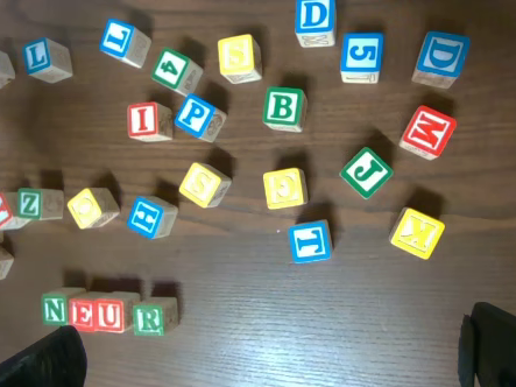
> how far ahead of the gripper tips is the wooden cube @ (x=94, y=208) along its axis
about 25.1 centimetres
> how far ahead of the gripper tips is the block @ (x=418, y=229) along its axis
about 18.0 centimetres
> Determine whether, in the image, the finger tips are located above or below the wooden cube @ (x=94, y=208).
below
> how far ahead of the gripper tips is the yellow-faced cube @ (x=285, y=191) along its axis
about 21.5 centimetres
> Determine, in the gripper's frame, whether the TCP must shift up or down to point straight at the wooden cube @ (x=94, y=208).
down
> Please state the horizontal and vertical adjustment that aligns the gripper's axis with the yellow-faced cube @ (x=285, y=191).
right by 1.7 centimetres and down by 4.5 centimetres
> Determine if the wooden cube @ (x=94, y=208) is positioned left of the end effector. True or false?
true
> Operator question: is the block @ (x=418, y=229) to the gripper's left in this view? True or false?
false
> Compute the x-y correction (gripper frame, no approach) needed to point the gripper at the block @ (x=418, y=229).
right by 11.5 centimetres and down by 6.1 centimetres
